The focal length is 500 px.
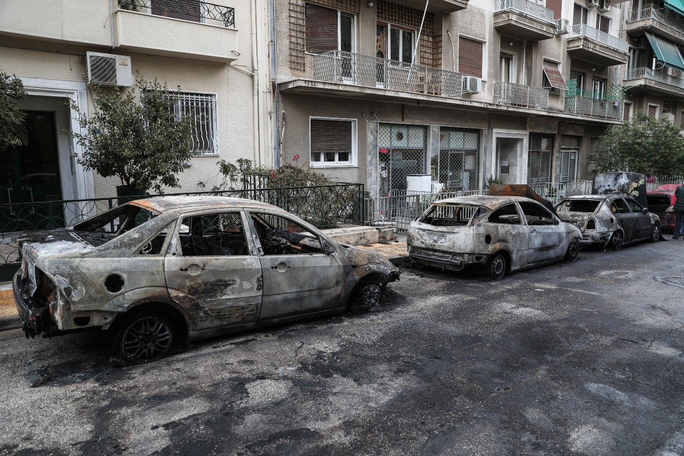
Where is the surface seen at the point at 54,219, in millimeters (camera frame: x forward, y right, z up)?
(8133, -4719, 140)

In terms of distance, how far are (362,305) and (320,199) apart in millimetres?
4569

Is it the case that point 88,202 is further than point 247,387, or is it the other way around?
point 88,202

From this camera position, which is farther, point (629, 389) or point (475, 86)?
point (475, 86)

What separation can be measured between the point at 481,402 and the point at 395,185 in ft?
42.5

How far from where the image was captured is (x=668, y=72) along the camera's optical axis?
2958 cm

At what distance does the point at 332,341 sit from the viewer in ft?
18.2

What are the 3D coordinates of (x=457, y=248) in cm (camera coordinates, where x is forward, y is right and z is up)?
(848, 198, -36)

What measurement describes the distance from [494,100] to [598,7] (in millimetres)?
10911

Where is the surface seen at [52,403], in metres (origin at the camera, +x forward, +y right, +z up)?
(4.04, -2.37, -1.43)

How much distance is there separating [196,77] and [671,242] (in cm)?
1349

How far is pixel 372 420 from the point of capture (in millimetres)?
3836

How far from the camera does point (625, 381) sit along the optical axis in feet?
15.1

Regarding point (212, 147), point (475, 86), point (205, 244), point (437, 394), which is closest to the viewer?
point (437, 394)

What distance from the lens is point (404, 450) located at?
344cm

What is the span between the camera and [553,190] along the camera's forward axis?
20.1 metres

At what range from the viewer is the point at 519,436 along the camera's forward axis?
3.65 metres

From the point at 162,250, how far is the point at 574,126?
2434 cm

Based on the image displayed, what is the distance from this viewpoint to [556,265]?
1020cm

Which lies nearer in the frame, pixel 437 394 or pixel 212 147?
pixel 437 394

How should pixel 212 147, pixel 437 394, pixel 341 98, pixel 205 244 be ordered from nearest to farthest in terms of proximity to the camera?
pixel 437 394 < pixel 205 244 < pixel 212 147 < pixel 341 98

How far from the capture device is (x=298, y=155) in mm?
13812

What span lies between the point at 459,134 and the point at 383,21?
18.0 feet
